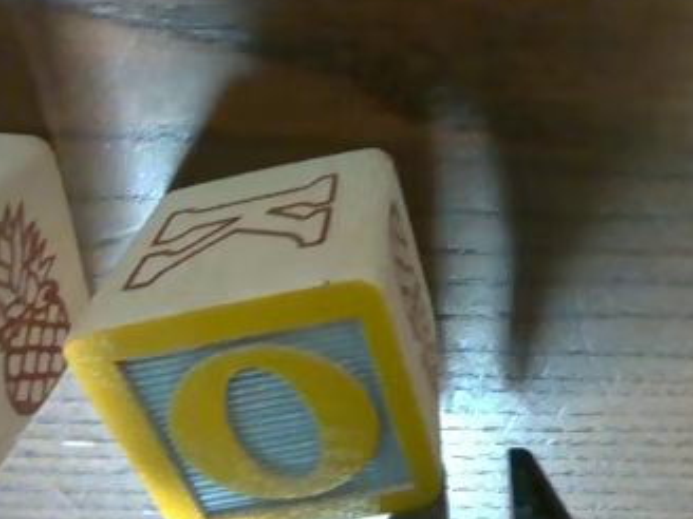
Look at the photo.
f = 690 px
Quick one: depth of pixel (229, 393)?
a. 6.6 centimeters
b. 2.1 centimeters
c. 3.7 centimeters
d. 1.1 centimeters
a

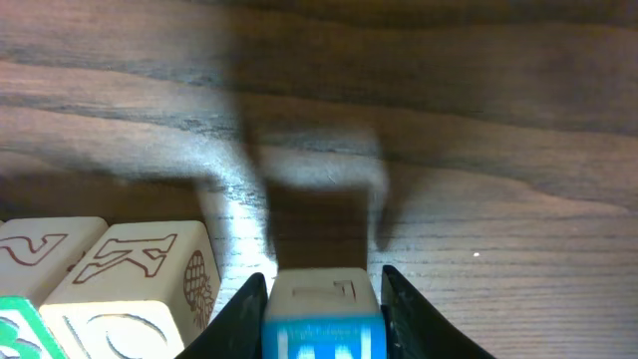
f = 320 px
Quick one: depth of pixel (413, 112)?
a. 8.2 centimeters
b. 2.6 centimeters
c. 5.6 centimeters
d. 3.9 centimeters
a

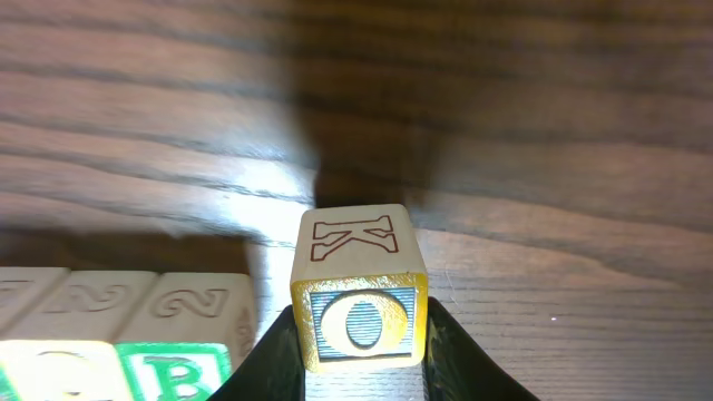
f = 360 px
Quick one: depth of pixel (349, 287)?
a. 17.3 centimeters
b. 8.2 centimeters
b

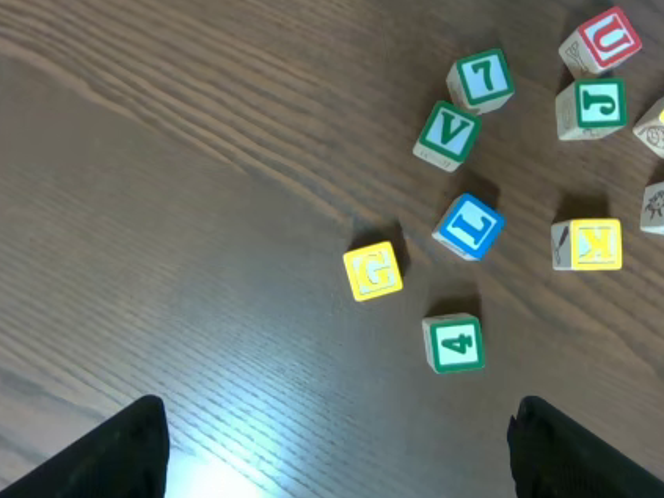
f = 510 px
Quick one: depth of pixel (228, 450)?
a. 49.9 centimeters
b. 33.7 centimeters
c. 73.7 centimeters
b

